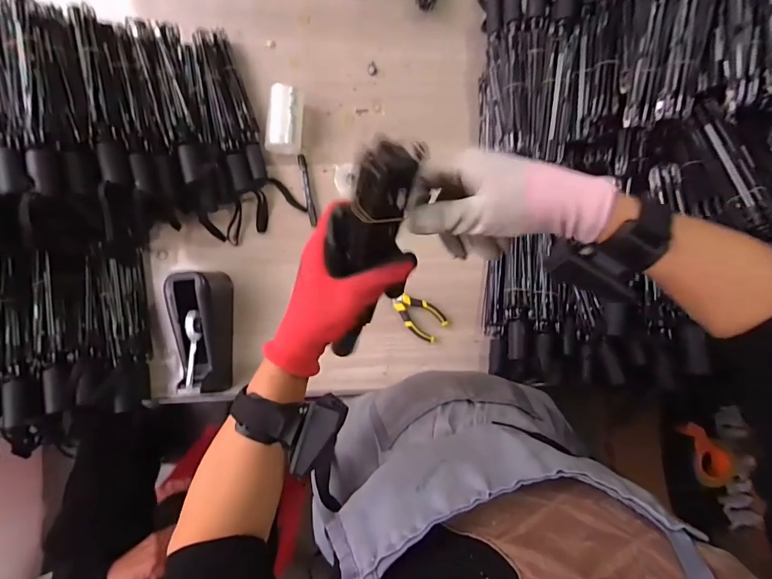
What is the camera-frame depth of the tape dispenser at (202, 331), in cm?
68.2
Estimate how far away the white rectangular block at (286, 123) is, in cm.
73.3
